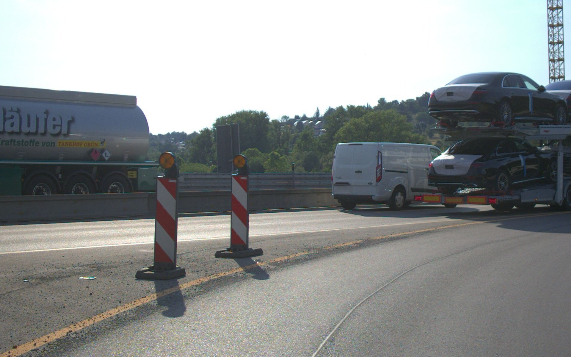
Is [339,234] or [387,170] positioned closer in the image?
[339,234]

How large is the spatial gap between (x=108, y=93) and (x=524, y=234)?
577 inches

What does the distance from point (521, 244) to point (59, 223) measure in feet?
34.6

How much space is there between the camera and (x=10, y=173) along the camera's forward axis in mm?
27277

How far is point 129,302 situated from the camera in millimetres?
10257

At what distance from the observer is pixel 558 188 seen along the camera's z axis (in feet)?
93.9

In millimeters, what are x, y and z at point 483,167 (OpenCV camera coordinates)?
(5146, -193, 26202)

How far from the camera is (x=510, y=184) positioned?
88.0 ft

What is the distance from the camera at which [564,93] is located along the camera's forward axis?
30357 mm

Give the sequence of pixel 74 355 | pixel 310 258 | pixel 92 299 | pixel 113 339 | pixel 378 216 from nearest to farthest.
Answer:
1. pixel 74 355
2. pixel 113 339
3. pixel 92 299
4. pixel 310 258
5. pixel 378 216

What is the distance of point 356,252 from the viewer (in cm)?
1610

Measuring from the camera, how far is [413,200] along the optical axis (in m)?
29.9

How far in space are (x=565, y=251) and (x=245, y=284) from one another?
22.0 ft

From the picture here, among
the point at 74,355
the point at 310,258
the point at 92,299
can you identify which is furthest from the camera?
the point at 310,258

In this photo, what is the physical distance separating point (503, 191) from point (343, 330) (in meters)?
18.4

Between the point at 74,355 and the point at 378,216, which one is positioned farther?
the point at 378,216

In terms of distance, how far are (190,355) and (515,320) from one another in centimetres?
341

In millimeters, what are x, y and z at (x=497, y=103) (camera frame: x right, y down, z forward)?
(5434, -1816, 25905)

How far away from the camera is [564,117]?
29.0 meters

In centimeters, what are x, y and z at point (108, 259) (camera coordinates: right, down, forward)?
(-251, 120, 1461)

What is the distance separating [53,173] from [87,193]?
1167 millimetres

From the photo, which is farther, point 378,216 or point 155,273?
point 378,216

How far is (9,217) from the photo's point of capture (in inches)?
890
